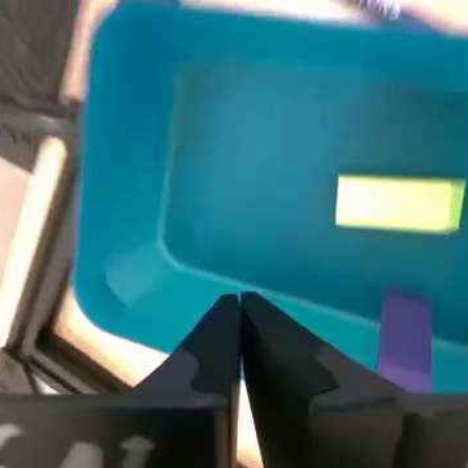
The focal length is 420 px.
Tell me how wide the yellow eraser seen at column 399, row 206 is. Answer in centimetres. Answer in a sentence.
My estimate is 2.3 cm.
